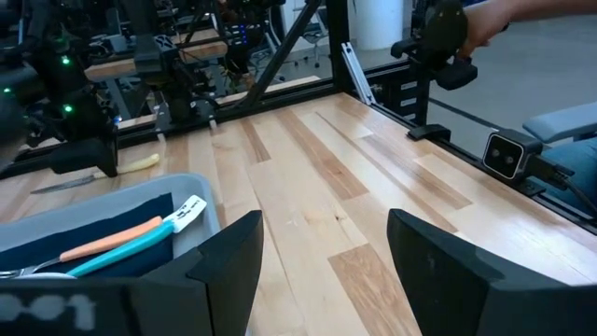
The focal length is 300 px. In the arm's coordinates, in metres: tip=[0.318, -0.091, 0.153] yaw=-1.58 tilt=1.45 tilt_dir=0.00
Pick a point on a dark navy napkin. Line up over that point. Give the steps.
Dark navy napkin: at (42, 250)
Going straight down, the gripper lands: below the image
Error right in the image ≈ -0.342 m
Error up in the image ≈ 0.188 m
Image right, in the arm's axes = (cos(yaw), sin(yaw)) = (cos(-1.58), sin(-1.58)) = (-0.009, -1.000)
Image up, in the arm's axes = (-sin(yaw), cos(yaw)) = (1.000, -0.009)
Move = error right · image right + error up · image up = -0.342 · (-0.009, -1.000) + 0.188 · (1.000, -0.009) = (0.191, 0.340) m
Target = tip + move = (0.318, -0.091) + (0.191, 0.340) = (0.509, 0.249) m
Length of the move = √(0.191² + 0.340²) = 0.390 m
Lined up already (within 0.02 m)? 0.390 ≥ 0.02, so no
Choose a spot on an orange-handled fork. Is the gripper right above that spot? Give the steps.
Orange-handled fork: at (110, 242)
Going straight down, the gripper lands: below the image
Error right in the image ≈ -0.245 m
Error up in the image ≈ 0.177 m
Image right, in the arm's axes = (cos(yaw), sin(yaw)) = (cos(-1.58), sin(-1.58)) = (-0.009, -1.000)
Image up, in the arm's axes = (-sin(yaw), cos(yaw)) = (1.000, -0.009)
Move = error right · image right + error up · image up = -0.245 · (-0.009, -1.000) + 0.177 · (1.000, -0.009) = (0.179, 0.243) m
Target = tip + move = (0.318, -0.091) + (0.179, 0.243) = (0.497, 0.152) m
Length of the move = √(0.179² + 0.243²) = 0.302 m
Lined up (within 0.02 m)? 0.302 ≥ 0.02, so no
